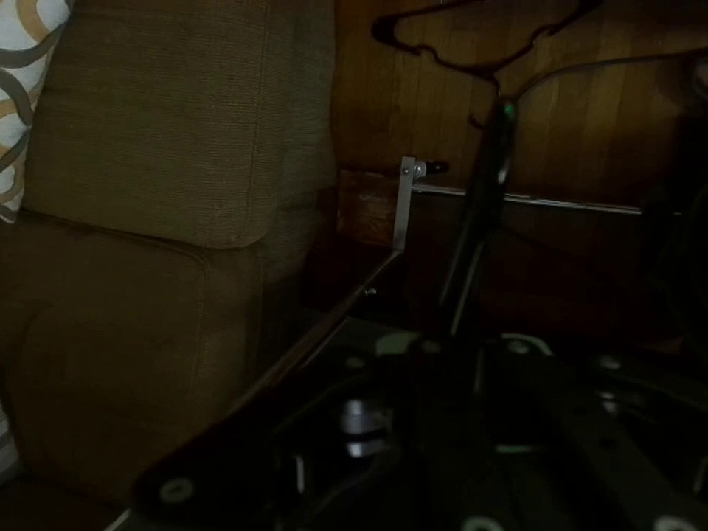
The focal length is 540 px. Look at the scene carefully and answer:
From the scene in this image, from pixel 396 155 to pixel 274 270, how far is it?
0.361 meters

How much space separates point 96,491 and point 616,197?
1.059 meters

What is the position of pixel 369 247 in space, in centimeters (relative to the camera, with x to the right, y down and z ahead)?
(3.2, -3.9, 115.6)

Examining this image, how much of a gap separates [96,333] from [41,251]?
153 millimetres

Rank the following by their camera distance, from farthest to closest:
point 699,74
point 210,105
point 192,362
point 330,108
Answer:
point 330,108
point 699,74
point 192,362
point 210,105

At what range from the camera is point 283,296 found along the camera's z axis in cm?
100.5

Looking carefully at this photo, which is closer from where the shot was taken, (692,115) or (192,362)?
(192,362)

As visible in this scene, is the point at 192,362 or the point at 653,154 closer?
the point at 192,362

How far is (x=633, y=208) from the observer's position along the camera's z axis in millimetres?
911

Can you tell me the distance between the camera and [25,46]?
656 millimetres

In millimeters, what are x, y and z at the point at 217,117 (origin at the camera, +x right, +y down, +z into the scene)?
(-174, -189, 689)

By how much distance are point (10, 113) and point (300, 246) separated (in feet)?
1.709

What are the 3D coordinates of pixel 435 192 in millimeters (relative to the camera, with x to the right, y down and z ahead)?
(153, -137, 1020)

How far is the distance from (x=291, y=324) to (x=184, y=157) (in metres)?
0.453

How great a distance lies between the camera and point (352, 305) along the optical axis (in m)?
0.720

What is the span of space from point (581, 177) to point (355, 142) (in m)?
0.442

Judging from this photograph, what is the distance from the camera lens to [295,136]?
0.915 meters

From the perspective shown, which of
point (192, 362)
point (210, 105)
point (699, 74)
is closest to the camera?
point (210, 105)

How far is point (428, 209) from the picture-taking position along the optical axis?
1.058 metres

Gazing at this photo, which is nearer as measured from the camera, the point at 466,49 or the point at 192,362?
the point at 192,362

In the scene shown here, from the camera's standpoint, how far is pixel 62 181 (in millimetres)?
778

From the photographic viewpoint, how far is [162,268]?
78.0 cm

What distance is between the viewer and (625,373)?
118 mm
